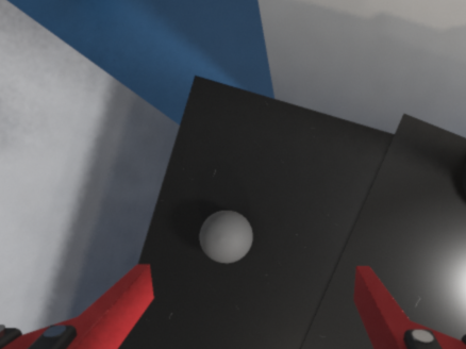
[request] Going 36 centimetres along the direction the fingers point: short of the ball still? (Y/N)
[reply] N
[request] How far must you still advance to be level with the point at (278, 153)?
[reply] 26 centimetres
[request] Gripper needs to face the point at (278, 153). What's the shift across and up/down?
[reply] right: 1 centimetre, then up: 2 centimetres
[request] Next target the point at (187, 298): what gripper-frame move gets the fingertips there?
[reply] left: 10 centimetres, then down: 14 centimetres, then forward: 22 centimetres
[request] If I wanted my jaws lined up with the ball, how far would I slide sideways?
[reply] left: 4 centimetres
